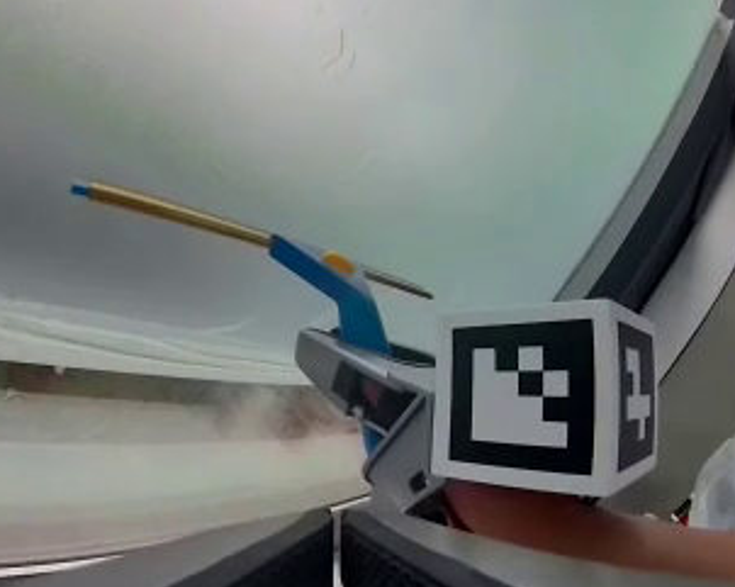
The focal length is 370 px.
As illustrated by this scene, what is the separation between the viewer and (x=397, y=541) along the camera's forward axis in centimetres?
7.9

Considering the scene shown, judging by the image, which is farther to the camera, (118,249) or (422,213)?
(422,213)

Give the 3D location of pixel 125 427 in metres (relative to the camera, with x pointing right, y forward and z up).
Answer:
(-0.485, 0.615, -0.262)

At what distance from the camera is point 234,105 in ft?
0.650

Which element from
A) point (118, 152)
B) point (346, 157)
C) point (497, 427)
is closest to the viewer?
point (497, 427)

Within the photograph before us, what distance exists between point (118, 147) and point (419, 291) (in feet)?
1.086

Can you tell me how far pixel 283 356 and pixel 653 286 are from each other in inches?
70.73

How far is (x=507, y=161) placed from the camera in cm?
40.4

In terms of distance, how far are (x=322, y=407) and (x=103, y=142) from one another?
90.2cm

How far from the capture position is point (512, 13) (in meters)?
0.289

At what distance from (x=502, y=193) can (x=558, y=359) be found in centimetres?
36.2

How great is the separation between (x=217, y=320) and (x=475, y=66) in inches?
12.03

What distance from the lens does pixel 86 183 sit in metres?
0.164

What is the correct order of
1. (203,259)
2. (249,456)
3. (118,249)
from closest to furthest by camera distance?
(118,249) → (203,259) → (249,456)

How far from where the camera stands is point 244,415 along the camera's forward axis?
810 mm

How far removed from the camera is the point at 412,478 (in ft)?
0.477

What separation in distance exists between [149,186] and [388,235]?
0.691 ft

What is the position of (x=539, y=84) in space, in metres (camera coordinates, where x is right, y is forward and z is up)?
(0.188, 0.365, 0.230)

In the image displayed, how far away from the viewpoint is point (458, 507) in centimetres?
14.6

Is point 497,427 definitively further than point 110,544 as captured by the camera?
No

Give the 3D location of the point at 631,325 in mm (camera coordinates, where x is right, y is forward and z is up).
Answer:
(99, 123, -10)

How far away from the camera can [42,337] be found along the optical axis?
180 millimetres

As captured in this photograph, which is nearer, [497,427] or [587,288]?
[497,427]
